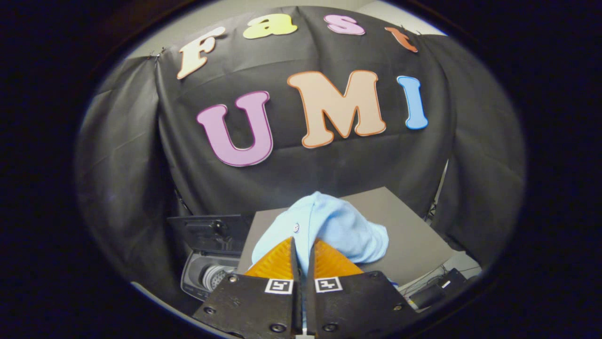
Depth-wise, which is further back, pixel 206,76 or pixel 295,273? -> pixel 206,76
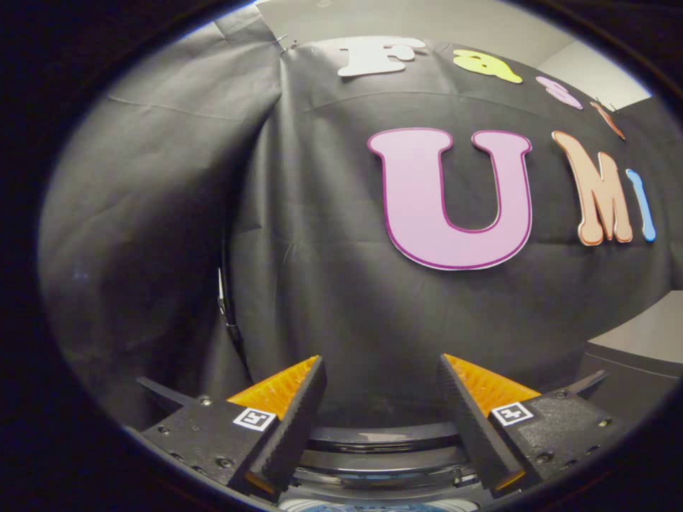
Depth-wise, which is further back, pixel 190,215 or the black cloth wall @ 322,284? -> the black cloth wall @ 322,284
